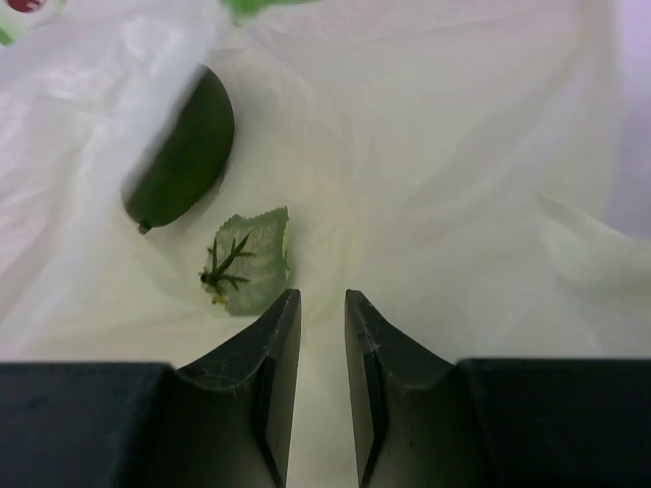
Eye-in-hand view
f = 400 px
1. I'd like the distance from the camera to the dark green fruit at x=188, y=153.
0.23 m.
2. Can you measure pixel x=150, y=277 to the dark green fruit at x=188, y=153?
0.08 m.
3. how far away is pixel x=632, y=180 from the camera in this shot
0.14 m.
